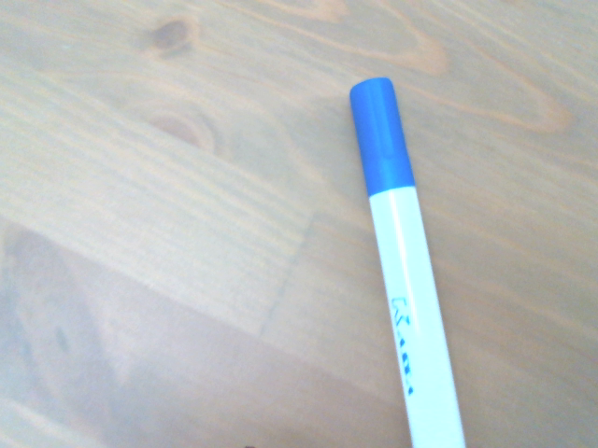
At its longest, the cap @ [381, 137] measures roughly 36 mm.
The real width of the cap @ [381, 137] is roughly 14 mm.
